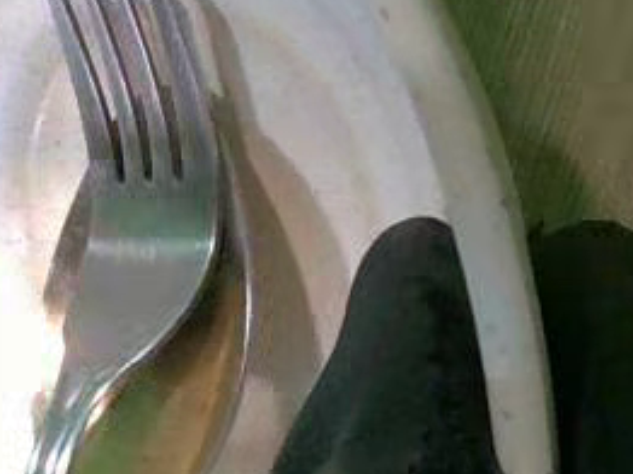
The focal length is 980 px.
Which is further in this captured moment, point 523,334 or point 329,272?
point 329,272

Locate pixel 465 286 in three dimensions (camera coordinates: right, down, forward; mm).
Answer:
(11, 4, 70)

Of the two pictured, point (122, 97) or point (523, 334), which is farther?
point (122, 97)

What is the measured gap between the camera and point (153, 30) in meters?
0.131

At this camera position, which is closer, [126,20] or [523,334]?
[523,334]

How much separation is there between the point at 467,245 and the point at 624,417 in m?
0.016

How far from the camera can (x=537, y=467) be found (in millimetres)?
65

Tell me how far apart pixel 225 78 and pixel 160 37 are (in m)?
0.010

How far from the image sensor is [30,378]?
16.7 cm

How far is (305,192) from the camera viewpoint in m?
0.126

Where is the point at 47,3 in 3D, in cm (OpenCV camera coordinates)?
(-3.8, -3.4, 14.5)

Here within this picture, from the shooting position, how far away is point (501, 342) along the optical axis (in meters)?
0.066

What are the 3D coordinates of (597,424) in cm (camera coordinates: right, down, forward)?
(1.9, 1.2, 6.4)

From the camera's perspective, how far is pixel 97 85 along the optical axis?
0.135m

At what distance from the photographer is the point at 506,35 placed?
0.121 m

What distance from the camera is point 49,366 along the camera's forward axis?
155mm

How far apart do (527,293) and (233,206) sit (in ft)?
0.232

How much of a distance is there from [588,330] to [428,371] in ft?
0.042

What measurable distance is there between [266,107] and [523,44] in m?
0.034

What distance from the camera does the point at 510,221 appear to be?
67 millimetres
